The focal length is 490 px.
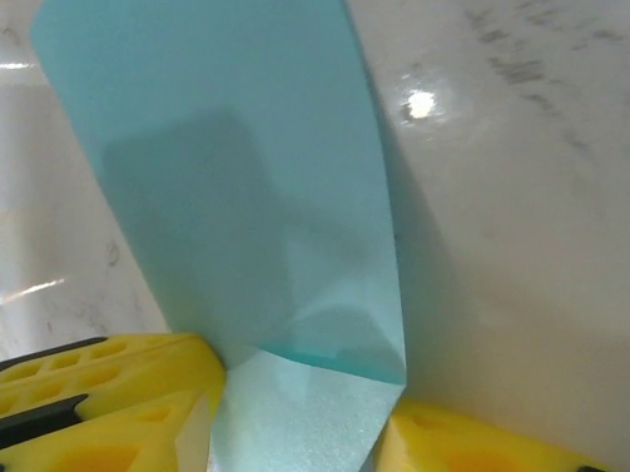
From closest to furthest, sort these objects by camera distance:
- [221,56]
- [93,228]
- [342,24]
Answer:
1. [342,24]
2. [221,56]
3. [93,228]

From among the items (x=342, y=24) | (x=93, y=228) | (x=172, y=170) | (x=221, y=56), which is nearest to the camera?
(x=342, y=24)

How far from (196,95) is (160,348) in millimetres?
67

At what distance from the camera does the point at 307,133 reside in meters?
0.09

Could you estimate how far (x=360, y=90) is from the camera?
83 millimetres

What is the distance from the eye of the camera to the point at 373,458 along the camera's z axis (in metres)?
0.10

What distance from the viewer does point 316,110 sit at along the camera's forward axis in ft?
0.30

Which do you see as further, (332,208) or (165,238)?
(165,238)

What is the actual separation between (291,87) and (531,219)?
4.9 centimetres

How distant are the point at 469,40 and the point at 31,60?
0.17 meters

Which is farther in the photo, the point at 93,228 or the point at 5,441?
the point at 93,228

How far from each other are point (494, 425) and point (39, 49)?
0.17 metres

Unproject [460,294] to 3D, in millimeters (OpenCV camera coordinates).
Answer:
(23, 10, 81)

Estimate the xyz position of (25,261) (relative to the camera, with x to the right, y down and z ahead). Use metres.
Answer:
(-0.154, 0.013, 0.254)

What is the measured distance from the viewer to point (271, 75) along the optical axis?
0.314 ft

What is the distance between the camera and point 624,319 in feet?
0.22

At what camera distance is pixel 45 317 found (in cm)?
25.6

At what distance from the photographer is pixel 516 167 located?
6.9 centimetres

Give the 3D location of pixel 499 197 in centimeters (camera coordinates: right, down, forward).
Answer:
(2.7, -0.6, 7.2)

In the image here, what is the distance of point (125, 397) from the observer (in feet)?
0.36

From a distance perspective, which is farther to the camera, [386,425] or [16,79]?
[16,79]

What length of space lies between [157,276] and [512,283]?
109mm
